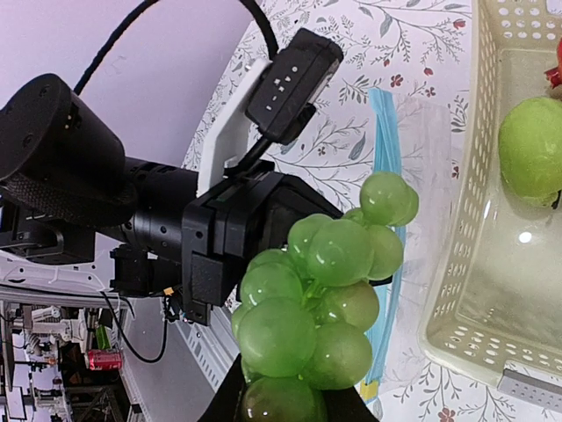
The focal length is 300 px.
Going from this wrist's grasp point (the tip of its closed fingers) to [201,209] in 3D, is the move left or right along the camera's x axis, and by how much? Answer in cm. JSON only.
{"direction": "left", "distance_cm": 3.4}

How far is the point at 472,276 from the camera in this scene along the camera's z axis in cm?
21.8

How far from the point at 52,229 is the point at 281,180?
152 millimetres

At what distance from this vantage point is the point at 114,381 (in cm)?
278.4

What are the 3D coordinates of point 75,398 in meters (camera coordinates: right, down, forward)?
(-2.307, 2.109, 2.325)

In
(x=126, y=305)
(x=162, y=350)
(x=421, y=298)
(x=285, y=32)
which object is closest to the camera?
(x=421, y=298)

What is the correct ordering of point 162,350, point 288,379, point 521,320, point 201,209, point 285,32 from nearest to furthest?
point 288,379 → point 201,209 → point 521,320 → point 285,32 → point 162,350

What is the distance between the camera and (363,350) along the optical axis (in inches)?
2.75

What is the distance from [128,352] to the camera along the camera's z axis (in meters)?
0.71

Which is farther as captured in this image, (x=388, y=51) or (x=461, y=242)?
(x=388, y=51)

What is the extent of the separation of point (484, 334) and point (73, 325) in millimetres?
1457

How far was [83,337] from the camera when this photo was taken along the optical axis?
3.398 ft

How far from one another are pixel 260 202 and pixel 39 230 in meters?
0.16

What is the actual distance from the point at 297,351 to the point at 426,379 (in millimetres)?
239

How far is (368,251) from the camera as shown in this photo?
83 mm

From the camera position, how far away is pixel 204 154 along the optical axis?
13.3cm

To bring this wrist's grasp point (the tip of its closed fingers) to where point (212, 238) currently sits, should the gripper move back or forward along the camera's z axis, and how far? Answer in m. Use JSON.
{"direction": "forward", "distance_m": 0.027}

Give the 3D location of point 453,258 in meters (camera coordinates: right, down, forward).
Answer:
(0.114, 0.033, 0.175)

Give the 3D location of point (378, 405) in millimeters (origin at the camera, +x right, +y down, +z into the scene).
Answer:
(98, 199, 249)

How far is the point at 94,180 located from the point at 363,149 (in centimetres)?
27.0

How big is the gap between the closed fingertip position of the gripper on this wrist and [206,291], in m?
0.05

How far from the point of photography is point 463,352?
0.15 metres

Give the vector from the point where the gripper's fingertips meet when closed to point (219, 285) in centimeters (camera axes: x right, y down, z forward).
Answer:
(-2.9, -2.0, 3.1)

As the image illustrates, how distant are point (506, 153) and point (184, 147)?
627 millimetres

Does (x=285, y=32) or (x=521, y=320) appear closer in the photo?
(x=521, y=320)

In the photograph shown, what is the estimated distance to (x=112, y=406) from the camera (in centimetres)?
253.0

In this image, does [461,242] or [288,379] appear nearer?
[288,379]
